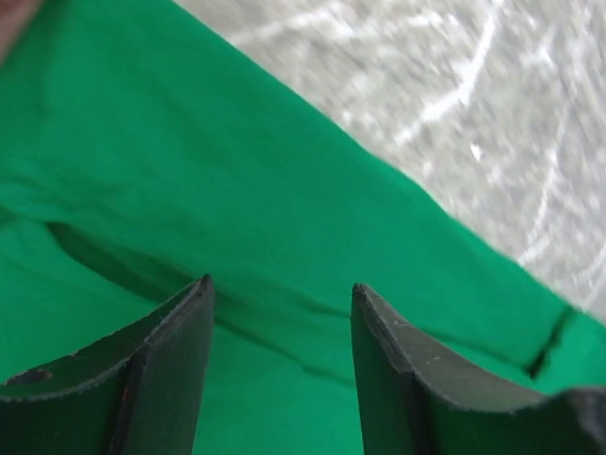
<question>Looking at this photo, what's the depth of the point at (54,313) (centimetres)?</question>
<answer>21 cm</answer>
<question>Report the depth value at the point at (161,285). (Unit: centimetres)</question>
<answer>23 cm</answer>
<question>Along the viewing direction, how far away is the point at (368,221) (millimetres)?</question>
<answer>289 mm</answer>
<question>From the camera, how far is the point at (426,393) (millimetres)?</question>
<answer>68 mm</answer>
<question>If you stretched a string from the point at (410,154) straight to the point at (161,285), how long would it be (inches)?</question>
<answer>7 in</answer>
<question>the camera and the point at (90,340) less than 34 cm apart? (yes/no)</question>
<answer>yes</answer>
